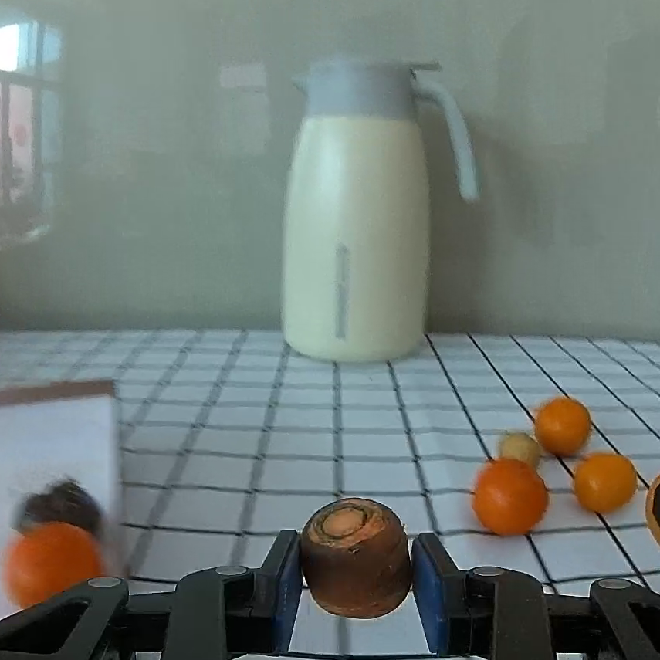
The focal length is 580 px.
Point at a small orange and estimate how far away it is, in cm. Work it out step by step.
Position in the image: (511, 495)
Endpoints: (491, 530), (527, 464)
Apparent size = √((527 - 491)² + (530 - 464)²) = 75 px
Physical size ≈ 3.6 cm
Distance = focal length × physical size / apparent size = 580 × 3.6 / 75 = 27.8 cm
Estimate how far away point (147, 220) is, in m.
0.586
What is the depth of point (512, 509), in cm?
26.5
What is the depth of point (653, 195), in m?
0.592
